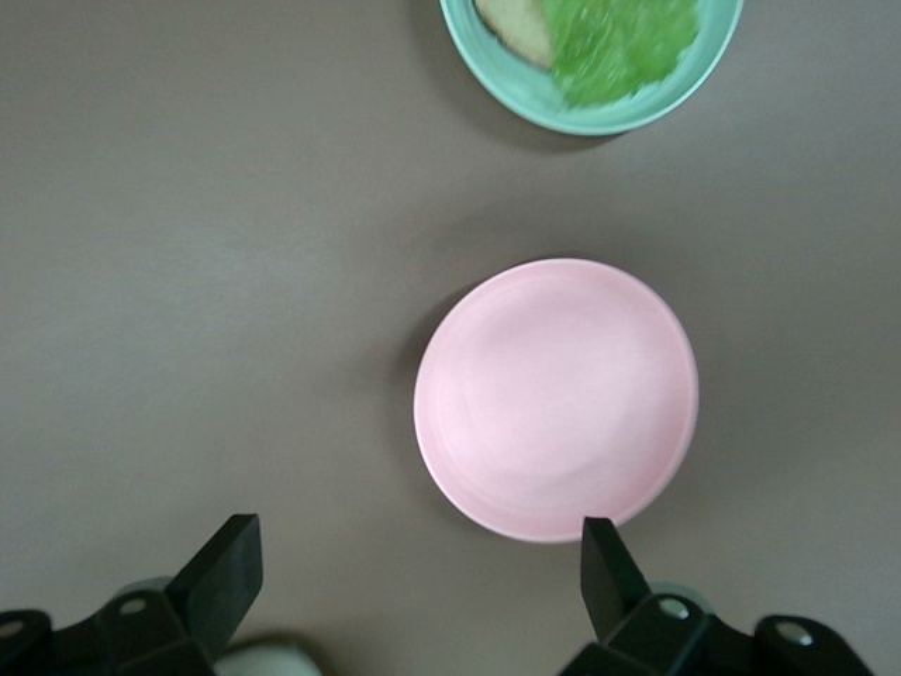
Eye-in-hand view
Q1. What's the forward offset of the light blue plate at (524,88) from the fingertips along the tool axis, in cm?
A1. 21.3 cm

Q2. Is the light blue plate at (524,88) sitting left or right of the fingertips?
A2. right

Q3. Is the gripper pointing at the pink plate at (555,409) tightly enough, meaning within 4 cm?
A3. no

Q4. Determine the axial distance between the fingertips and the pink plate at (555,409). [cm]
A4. 23.7 cm

